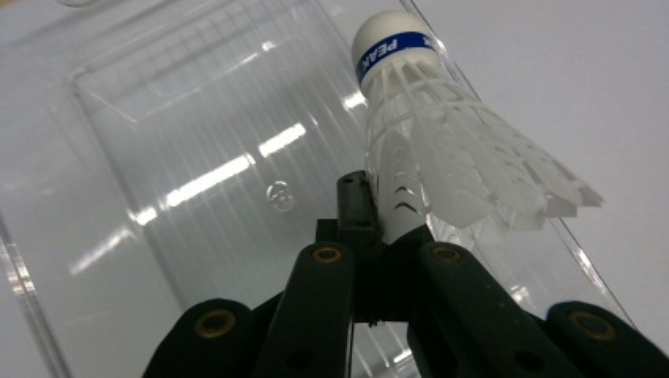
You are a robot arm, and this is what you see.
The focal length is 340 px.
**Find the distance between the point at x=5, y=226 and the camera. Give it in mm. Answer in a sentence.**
The point at x=5, y=226 is at a depth of 183 mm.

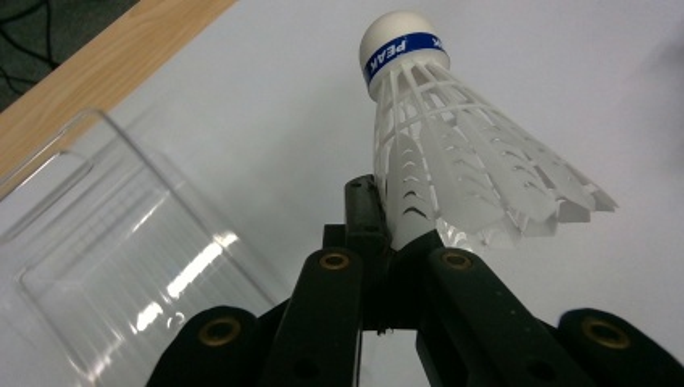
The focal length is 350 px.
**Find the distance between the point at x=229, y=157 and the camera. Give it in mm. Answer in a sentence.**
The point at x=229, y=157 is at a depth of 289 mm.

